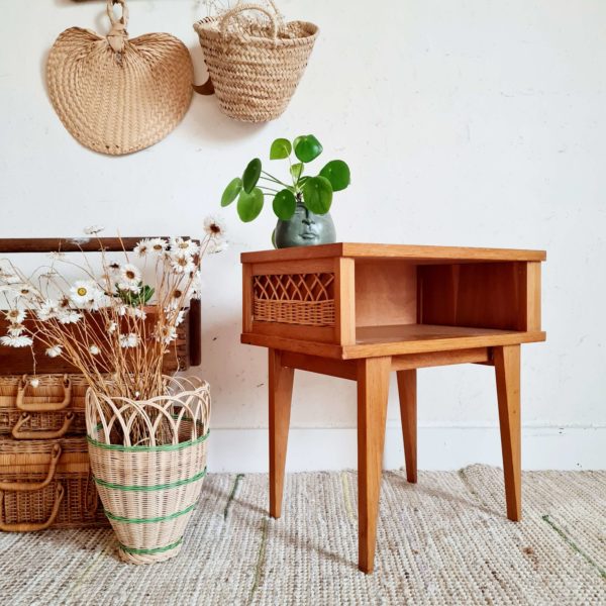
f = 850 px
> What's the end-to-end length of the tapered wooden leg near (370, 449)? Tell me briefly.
Physically, the tapered wooden leg near (370, 449) is about 0.33 m in length.
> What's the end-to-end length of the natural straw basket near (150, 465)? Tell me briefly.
Physically, the natural straw basket near (150, 465) is about 0.30 m in length.
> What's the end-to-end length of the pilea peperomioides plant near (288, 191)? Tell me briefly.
Physically, the pilea peperomioides plant near (288, 191) is about 0.23 m in length.
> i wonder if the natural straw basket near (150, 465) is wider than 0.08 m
yes
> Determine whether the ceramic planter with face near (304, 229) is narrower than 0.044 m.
no
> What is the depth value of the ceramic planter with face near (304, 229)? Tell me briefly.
The ceramic planter with face near (304, 229) lies at roughly 1.48 m from the camera.
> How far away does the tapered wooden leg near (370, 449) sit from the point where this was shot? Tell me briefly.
Measured from the camera, the tapered wooden leg near (370, 449) is 1.34 m away.
